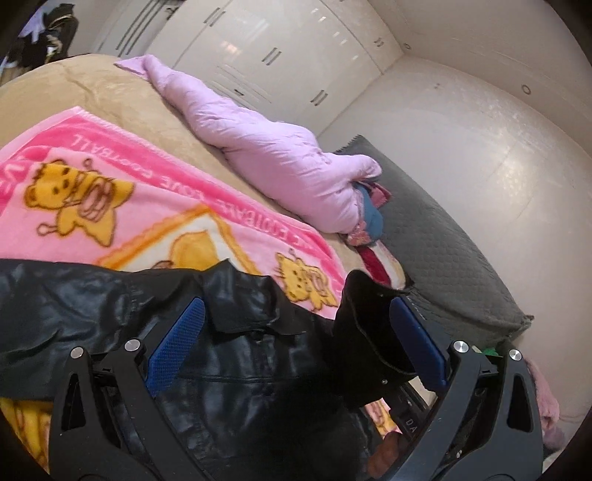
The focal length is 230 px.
Point column 277, row 149 — depth?
(a) 789 mm (b) 104 mm (c) 402 mm (d) 205 mm
(a)
How far is point column 278, row 100 from where the picture was taken?
(a) 4198 mm (b) 2333 mm
(b)
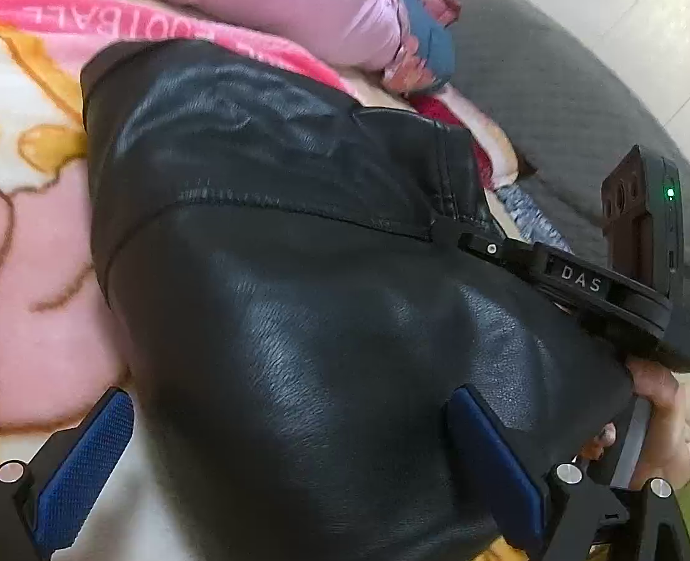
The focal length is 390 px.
Point column 99, row 29 — depth?
(a) 521 mm (b) 285 mm (c) 156 mm
(b)
How far is point column 250, row 536 from where the picture was taken?
(a) 46 mm (b) 95 mm
(b)
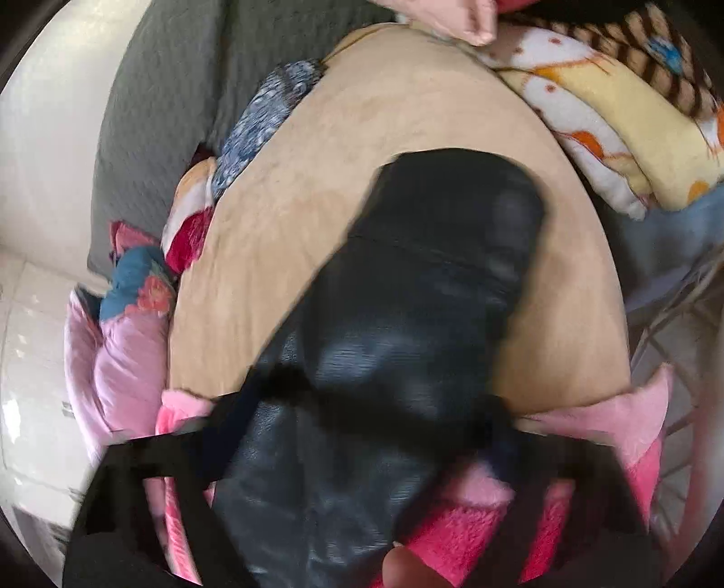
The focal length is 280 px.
Point column 214, row 134 — depth?
(a) 637 mm (b) 1283 mm (c) 316 mm
(a)
How far is point column 388, row 387 from where the picture was taken?
(a) 90 mm (b) 147 mm
(a)
